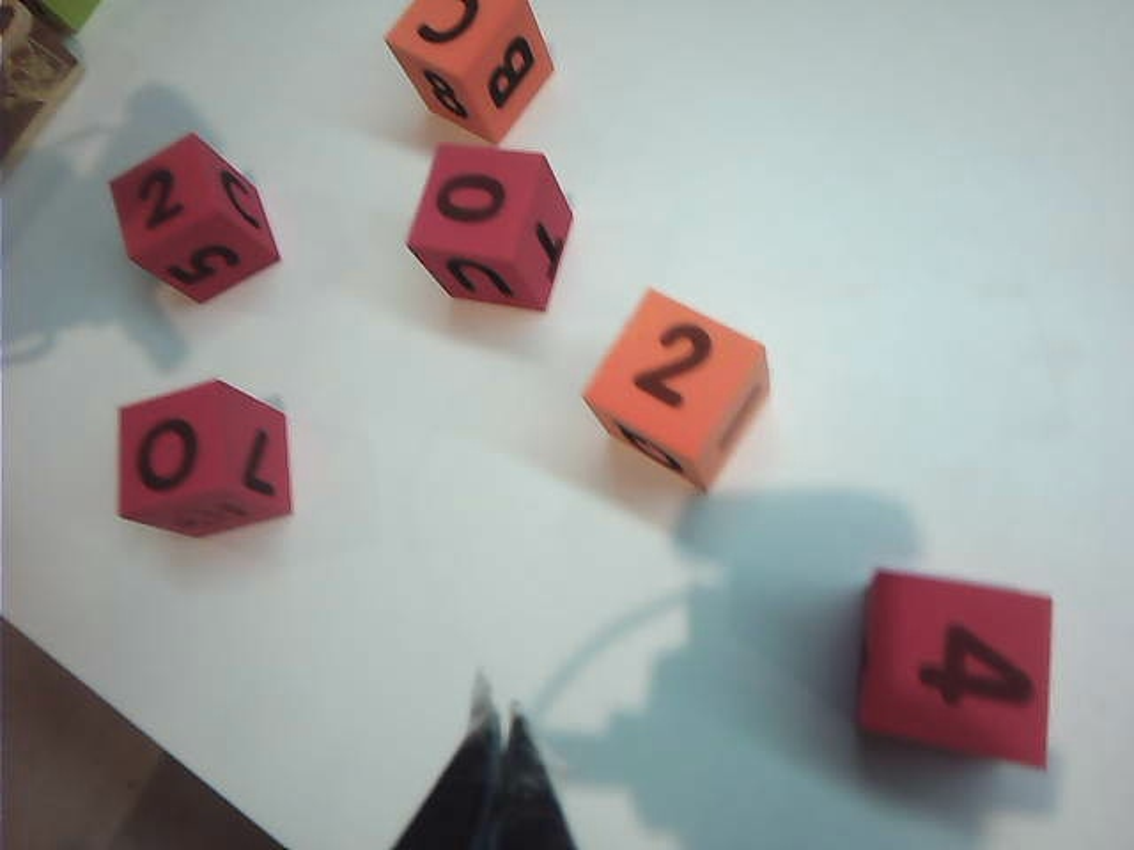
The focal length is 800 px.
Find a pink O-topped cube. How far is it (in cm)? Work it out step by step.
Location: (493, 213)
Endpoints: (470, 297), (512, 151)
Size in the image = sqrt((512 - 470)^2 + (297 - 151)^2) = 152 px
Physical size ≈ 6.9 cm
Depth = focal length * physical size / size in the image = 800 * 6.9 / 152 = 36.3 cm
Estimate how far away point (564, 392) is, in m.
0.362
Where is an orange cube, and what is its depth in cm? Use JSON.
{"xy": [679, 385], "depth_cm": 29.6}
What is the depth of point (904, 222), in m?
0.346
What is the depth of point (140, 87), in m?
0.492
